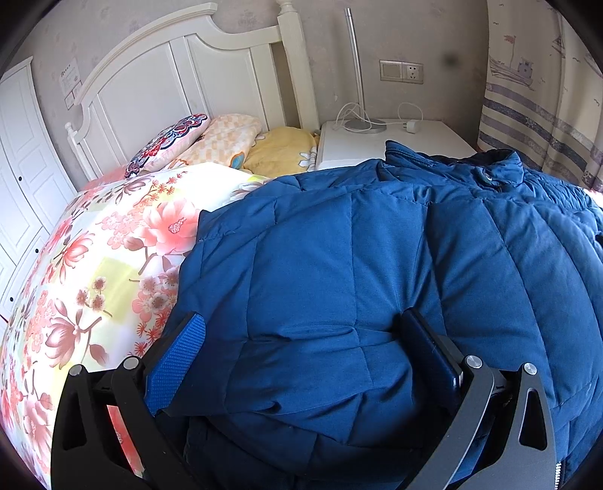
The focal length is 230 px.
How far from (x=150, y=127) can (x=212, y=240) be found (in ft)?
3.624

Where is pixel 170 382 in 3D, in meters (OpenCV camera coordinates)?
(-0.050, 0.050, 0.067)

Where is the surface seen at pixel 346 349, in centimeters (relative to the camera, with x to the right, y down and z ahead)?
(1.8, 4.0, 8.6)

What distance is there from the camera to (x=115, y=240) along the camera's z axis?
0.183m

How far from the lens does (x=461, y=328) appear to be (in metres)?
0.082

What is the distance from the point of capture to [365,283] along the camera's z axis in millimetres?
102

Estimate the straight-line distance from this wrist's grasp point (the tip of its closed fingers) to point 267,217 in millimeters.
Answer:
60

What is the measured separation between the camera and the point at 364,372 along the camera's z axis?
0.078 meters

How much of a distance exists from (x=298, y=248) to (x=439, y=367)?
0.083 meters

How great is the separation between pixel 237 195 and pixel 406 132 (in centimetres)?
65.5

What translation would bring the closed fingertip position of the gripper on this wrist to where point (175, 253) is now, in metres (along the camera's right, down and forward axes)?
(-0.120, -0.031, 0.067)

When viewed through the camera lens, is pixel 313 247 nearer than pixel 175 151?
Yes

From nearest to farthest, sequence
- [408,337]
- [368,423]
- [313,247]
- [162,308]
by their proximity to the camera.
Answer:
[368,423] → [408,337] → [313,247] → [162,308]

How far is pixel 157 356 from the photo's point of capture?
0.219ft

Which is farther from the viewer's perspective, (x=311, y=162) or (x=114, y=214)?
(x=311, y=162)

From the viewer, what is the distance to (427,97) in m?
0.663

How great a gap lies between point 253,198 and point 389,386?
0.471 ft

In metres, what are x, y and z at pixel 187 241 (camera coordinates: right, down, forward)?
(-0.112, -0.007, 0.207)

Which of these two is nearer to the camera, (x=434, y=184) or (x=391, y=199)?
(x=391, y=199)

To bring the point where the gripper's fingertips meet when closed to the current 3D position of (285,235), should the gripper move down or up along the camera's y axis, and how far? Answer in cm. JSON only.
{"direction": "up", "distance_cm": 4.2}

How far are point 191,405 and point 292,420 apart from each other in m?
0.041

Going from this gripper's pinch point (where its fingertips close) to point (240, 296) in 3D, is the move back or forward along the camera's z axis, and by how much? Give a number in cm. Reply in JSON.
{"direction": "back", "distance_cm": 2.5}

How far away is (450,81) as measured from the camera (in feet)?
1.922

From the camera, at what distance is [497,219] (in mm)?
103

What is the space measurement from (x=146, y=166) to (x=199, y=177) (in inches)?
19.30

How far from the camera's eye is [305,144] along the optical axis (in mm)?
687

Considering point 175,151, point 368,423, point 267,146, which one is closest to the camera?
point 368,423
